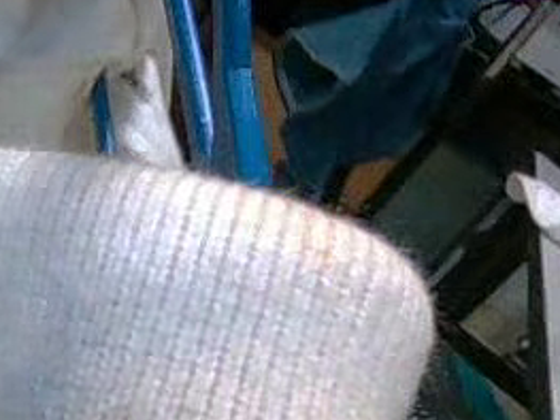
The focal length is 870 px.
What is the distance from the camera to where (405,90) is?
100.7 cm

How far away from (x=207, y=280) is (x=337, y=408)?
11 mm

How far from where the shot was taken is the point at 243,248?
54mm

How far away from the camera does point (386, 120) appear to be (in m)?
1.021

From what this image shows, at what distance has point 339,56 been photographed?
928 mm

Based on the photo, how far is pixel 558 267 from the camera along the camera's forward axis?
0.680m

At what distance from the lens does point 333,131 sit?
1.001m

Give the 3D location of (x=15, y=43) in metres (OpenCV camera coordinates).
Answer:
(-0.050, -0.031, 0.160)

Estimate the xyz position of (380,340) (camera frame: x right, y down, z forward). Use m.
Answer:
(0.006, 0.009, 0.057)

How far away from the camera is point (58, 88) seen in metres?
0.163

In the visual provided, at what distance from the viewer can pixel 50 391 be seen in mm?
55

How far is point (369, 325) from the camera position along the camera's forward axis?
5.6cm

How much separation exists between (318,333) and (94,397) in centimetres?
1.5

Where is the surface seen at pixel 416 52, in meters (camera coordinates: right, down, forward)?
(0.148, -0.173, 0.975)
